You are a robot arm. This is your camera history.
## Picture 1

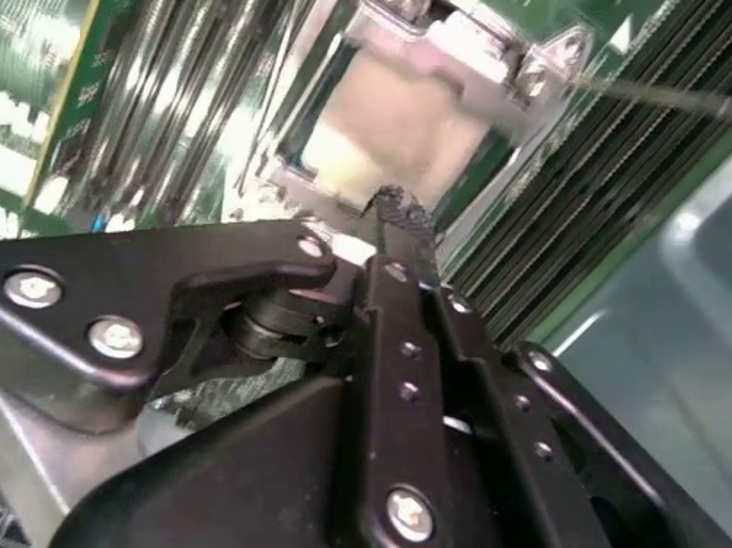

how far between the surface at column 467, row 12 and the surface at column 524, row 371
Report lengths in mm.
92 mm
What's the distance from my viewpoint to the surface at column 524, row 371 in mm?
115 mm
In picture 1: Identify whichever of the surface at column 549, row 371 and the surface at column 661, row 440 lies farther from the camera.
the surface at column 661, row 440
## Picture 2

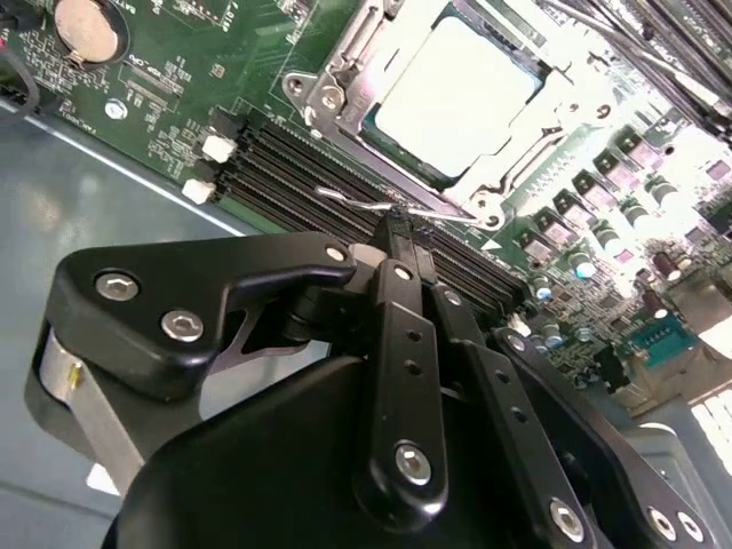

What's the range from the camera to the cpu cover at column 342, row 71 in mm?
153 mm
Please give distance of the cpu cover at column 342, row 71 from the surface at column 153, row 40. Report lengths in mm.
66 mm
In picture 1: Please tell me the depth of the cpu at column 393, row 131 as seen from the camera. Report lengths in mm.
161 mm
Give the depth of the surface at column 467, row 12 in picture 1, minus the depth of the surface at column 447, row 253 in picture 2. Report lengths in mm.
-50 mm
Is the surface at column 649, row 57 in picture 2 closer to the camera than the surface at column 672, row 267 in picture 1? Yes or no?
yes
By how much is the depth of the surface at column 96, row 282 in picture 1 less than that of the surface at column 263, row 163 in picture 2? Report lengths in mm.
100 mm
